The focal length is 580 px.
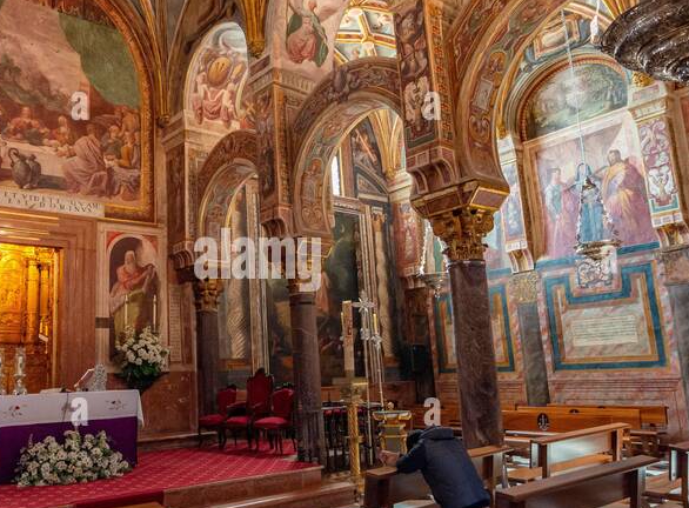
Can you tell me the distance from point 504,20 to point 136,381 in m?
8.76

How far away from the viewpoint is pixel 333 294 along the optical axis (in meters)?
16.2

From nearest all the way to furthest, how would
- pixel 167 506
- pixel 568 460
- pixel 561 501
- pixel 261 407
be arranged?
pixel 561 501 < pixel 167 506 < pixel 568 460 < pixel 261 407

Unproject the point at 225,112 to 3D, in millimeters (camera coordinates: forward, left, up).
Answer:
(13621, 2906, 3189)

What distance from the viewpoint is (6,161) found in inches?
427

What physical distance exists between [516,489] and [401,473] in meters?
0.95

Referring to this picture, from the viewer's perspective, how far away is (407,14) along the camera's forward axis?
28.5 ft

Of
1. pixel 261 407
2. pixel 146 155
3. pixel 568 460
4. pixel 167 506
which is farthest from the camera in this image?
pixel 146 155

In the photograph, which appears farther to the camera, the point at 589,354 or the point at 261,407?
the point at 589,354

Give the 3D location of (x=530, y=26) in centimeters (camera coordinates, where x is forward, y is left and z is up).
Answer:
(864, -235, 295)

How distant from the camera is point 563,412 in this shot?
522 inches

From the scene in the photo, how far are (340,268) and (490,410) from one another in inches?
372

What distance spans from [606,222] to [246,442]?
360 inches

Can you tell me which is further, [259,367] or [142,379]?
[259,367]

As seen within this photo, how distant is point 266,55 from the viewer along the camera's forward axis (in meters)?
11.0

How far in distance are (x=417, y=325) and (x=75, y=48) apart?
11538mm

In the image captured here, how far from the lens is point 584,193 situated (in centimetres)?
1422

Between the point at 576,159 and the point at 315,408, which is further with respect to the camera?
the point at 576,159

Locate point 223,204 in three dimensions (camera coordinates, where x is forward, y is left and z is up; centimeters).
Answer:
(1283, 279, 103)

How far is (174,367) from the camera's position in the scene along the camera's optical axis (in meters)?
12.0

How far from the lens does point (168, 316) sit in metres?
12.4

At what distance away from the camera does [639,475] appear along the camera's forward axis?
17.5ft

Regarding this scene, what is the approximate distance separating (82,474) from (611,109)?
1317 centimetres
